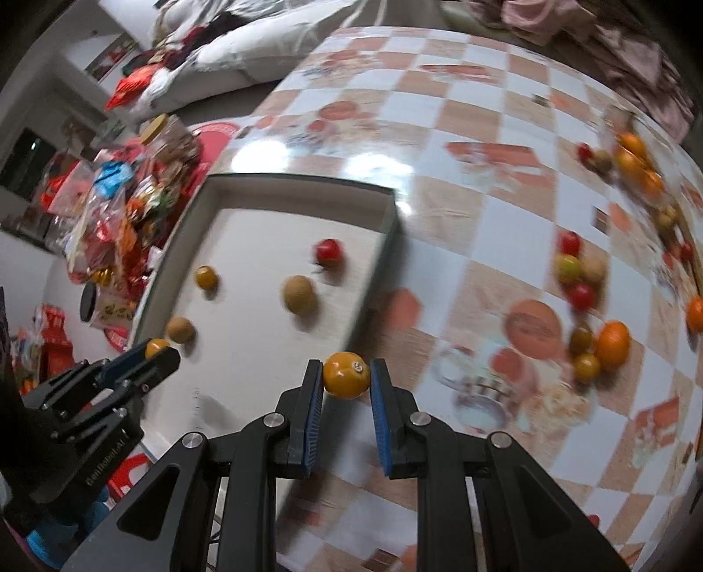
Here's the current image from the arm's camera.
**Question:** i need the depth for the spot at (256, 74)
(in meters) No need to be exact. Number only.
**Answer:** 0.98

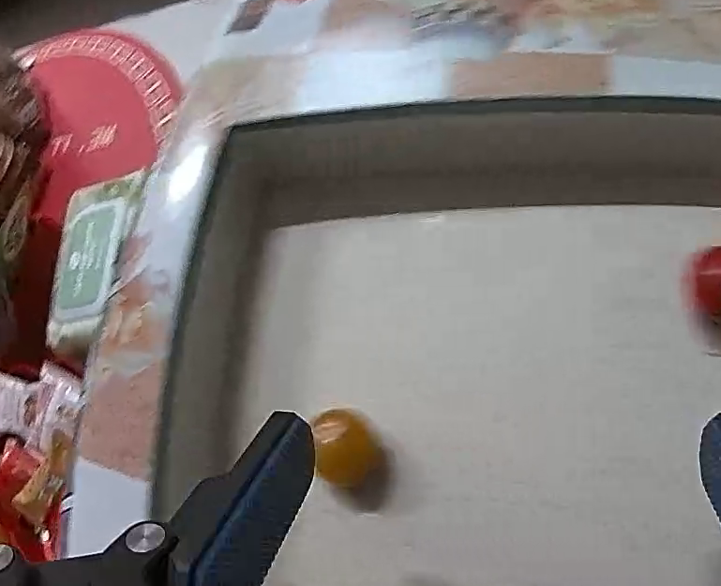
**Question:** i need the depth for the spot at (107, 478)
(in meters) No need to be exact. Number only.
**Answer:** 0.21

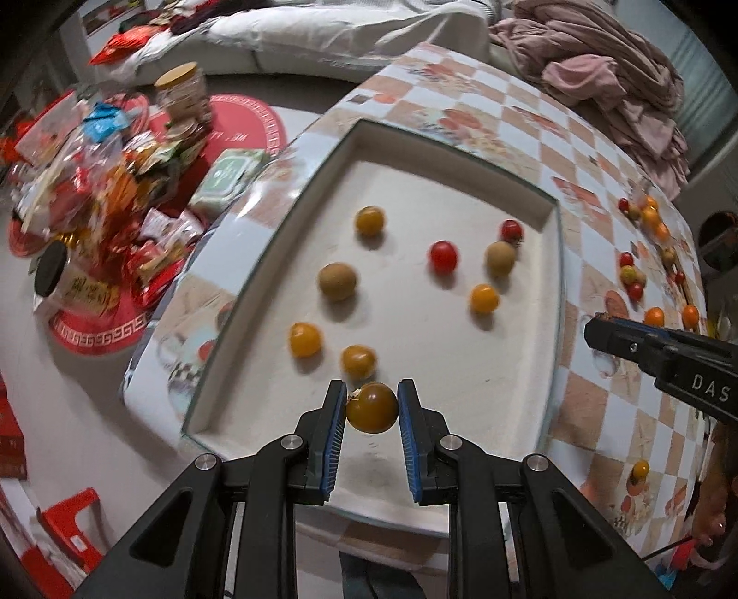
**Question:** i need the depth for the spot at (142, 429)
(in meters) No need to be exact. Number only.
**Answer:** 0.16

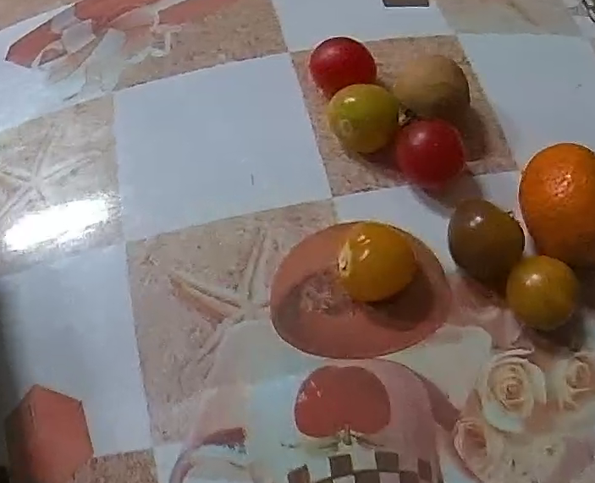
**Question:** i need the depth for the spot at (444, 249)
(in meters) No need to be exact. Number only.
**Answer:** 0.16

